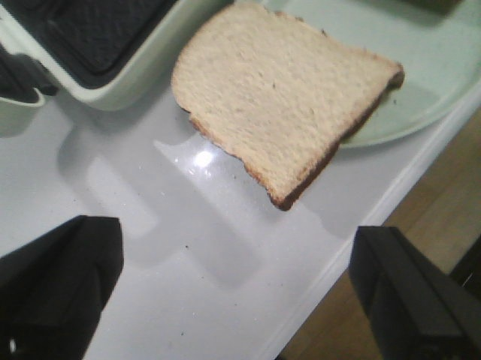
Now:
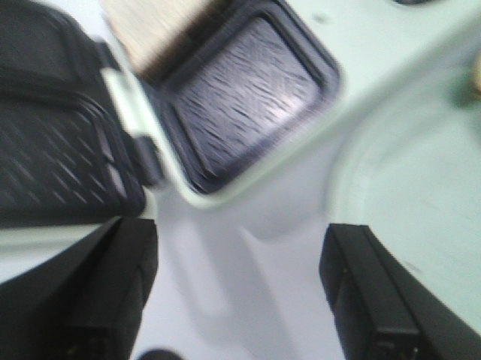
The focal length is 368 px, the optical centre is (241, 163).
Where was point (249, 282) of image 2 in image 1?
[169, 186]
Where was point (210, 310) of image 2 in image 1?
[136, 231]
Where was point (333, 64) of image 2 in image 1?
out of view
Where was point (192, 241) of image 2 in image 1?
[105, 175]
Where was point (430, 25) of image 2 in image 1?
out of view
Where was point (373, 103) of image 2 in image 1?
out of view
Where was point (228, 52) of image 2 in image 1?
out of view
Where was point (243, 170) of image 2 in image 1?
[130, 50]
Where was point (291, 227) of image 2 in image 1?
hidden
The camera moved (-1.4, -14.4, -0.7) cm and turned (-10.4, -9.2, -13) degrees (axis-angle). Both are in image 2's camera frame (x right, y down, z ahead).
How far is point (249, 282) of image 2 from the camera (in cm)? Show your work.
Same point in image 1: (169, 186)
Lens distortion: small
Corrected for the turn = (169, 186) rotated by (10.4, 9.2, 13) degrees = (233, 110)
Shift in y = 110 − 282 = -172 px
Pixels from centre = 110 − 163 = -53 px
Depth = (focal length × move down − pixels from centre × move ahead) / shift = (368 × (-14.4) − (-53) × (-0.7)) / (-172) = (-5299.2 − 37.1) / (-172) = -5336.3 / (-172) = 31.0 cm
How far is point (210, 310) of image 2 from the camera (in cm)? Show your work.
Same point in image 1: (136, 231)
Lens distortion: small
Corrected for the turn = (136, 231) rotated by (10.4, 9.2, 13) degrees = (194, 145)
Shift in y = 145 − 310 = -165 px
Pixels from centre = 145 − 163 = -18 px
Depth = (focal length × move down − pixels from centre × move ahead) / shift = (368 × (-14.4) − (-18) × (-0.7)) / (-165) = (-5299.2 − 12.6) / (-165) = -5311.8 / (-165) = 32.2 cm
